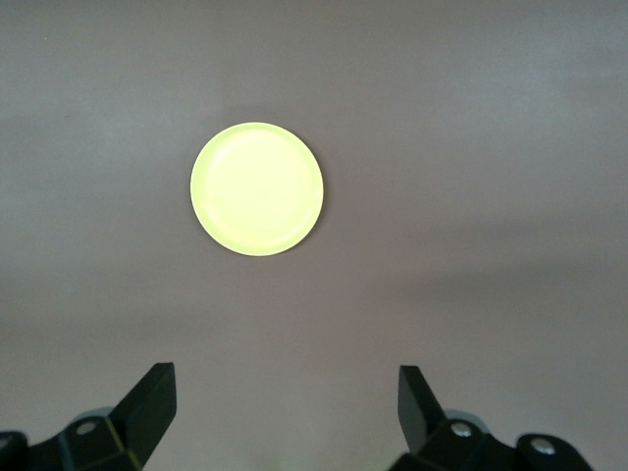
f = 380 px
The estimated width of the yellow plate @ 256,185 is 18 centimeters.
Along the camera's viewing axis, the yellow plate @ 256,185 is 53 centimeters out.
